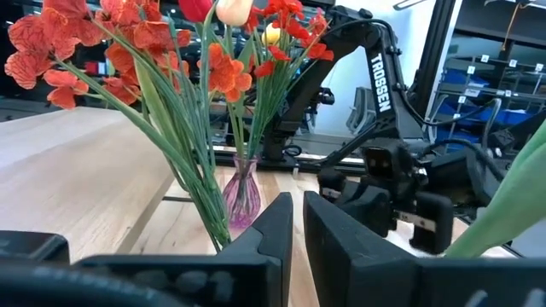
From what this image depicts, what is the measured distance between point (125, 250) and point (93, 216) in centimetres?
3.3

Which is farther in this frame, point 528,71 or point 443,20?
point 528,71

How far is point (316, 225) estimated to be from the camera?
0.081 meters

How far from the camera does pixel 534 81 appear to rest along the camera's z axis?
15.628ft

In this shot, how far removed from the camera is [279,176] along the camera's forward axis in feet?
2.259

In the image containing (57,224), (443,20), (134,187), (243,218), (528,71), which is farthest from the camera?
(528,71)

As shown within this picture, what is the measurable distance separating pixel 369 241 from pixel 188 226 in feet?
1.305

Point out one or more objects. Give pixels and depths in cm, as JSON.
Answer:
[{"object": "pink vase", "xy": [241, 192], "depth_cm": 41.7}]

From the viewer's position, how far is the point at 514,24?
15.095ft

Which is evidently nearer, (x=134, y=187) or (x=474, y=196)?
(x=134, y=187)

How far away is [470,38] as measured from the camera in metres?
4.735

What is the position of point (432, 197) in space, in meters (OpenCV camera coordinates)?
(0.169, 0.044, 0.292)

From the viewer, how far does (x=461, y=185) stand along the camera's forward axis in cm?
34.0

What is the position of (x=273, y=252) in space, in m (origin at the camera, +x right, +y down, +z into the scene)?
(0.000, 0.021, 0.061)

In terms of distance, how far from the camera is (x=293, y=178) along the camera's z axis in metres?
0.688

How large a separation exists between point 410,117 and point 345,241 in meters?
0.424

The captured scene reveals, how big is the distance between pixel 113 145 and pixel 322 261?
272 mm

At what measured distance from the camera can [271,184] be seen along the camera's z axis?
2.073ft
